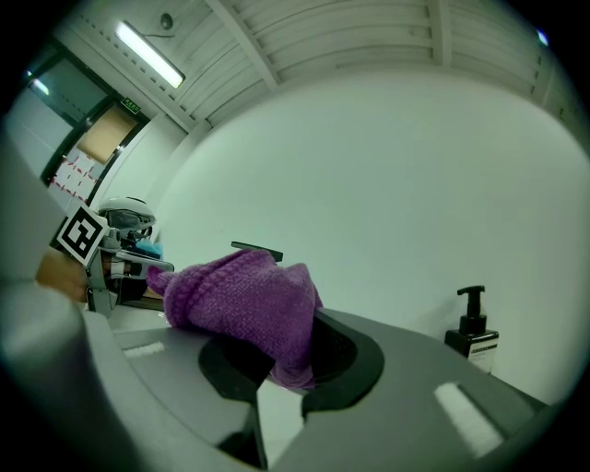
Query: How far off is the cloth at [244, 300] from whoever took this picture in mm?
Result: ~62 millimeters.
Query: Estimate depth: the spot at [256, 327]. I need it in mm.
Result: ~60 millimeters.
Query: What's the depth to the spot at [225, 152] in mm?
Result: ~771 millimeters.
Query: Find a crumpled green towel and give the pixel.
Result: The camera can't see the crumpled green towel from here.
